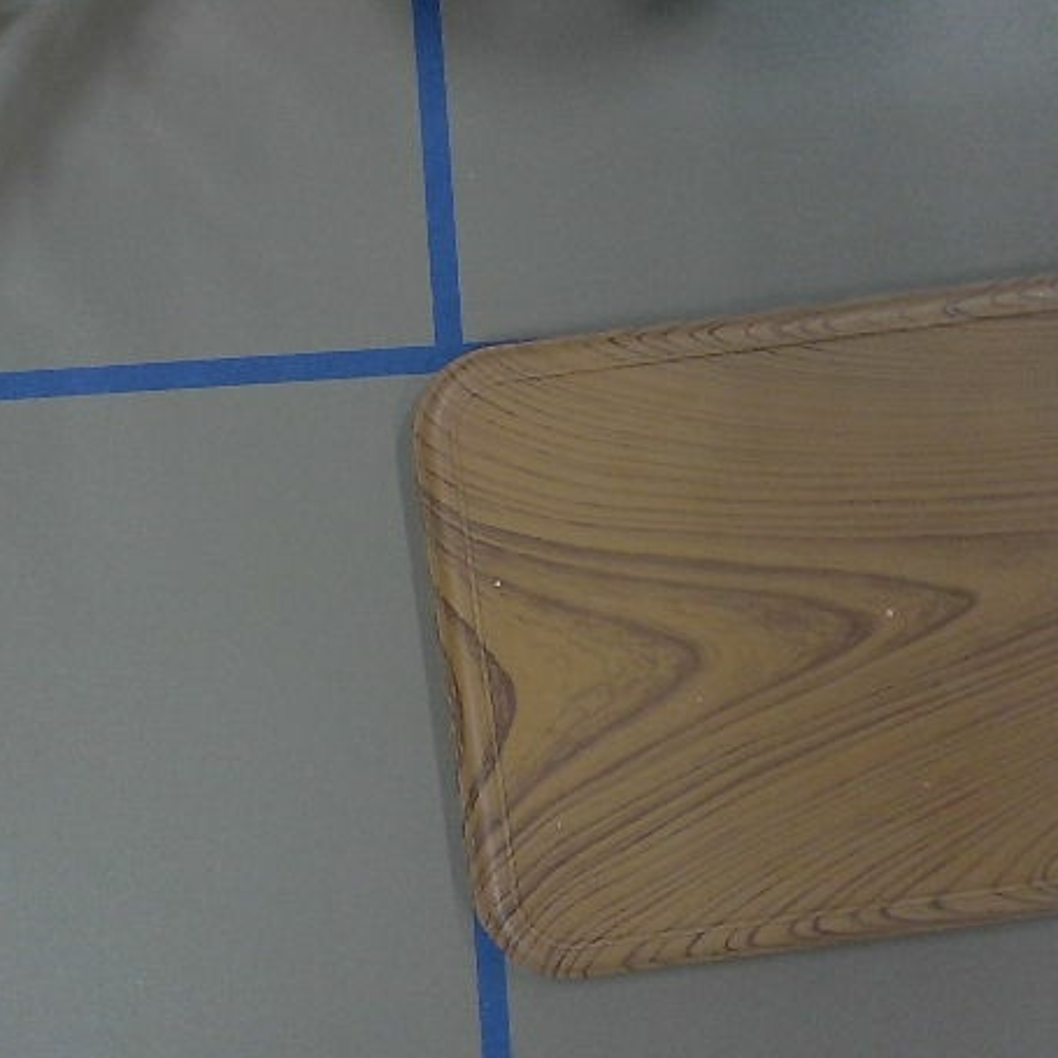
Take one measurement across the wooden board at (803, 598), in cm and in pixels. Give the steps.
Physical size ≈ 21.2 cm
Edge pixels: (768, 318), (847, 938)
Size in pixels = sqrt((847 - 768)^2 + (938 - 318)^2) = 625 px
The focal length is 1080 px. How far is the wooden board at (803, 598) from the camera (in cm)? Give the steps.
Depth = focal length * physical size / size in pixels = 1080 * 21.2 / 625 = 36.6 cm
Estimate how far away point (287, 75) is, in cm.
39.4
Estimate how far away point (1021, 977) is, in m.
0.37
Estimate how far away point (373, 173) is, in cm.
39.1
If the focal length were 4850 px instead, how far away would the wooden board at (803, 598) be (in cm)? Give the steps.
Depth = focal length * physical size / size in pixels = 4850 * 21.2 / 625 = 164.5 cm
